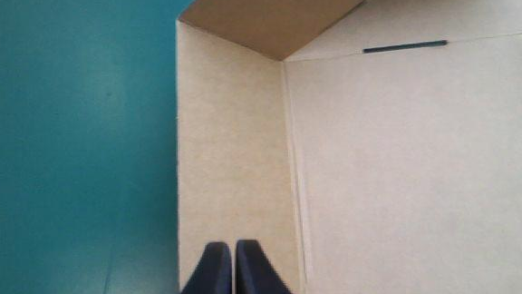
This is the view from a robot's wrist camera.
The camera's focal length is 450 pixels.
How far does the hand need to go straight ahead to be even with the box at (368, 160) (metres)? 0.194 m
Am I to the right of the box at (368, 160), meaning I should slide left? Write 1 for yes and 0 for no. 0
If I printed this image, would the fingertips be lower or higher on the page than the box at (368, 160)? lower
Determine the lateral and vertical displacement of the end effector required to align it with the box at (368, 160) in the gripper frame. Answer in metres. right: 0.099 m and down: 0.043 m
